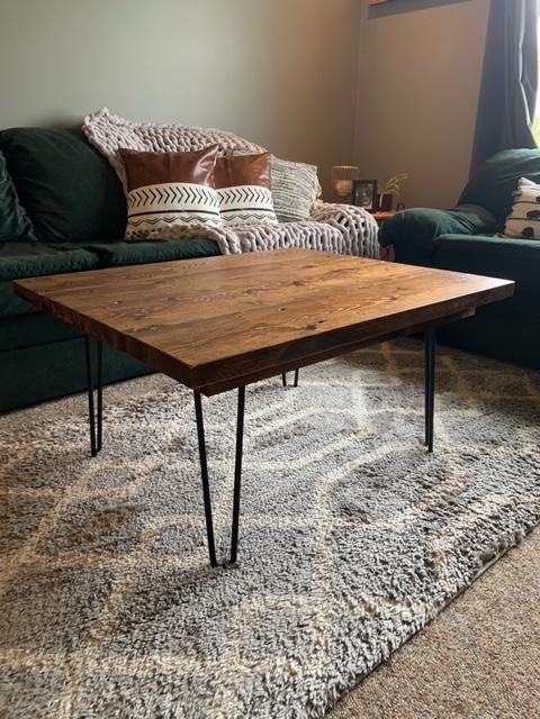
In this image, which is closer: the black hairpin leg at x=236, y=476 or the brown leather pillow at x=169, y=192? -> The black hairpin leg
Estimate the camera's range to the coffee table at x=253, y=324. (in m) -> 1.91 metres
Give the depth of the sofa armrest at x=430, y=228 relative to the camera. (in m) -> 3.14 metres
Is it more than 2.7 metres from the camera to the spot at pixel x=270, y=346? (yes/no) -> No
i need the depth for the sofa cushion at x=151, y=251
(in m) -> 2.83 metres
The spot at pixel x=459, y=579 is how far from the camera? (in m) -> 1.96 metres
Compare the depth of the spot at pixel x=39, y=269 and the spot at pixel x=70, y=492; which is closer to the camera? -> The spot at pixel x=70, y=492
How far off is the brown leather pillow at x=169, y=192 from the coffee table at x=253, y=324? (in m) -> 1.35 metres
